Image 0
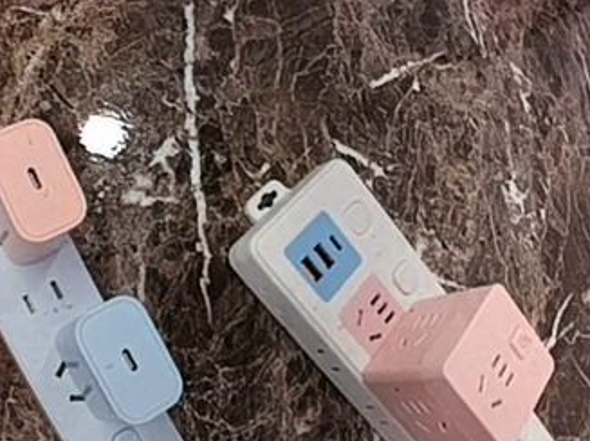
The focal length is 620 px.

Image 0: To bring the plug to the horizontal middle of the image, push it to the right.
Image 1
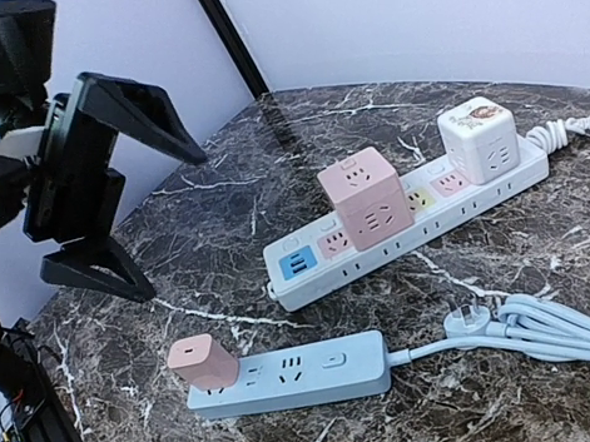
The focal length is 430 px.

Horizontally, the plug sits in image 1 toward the right.
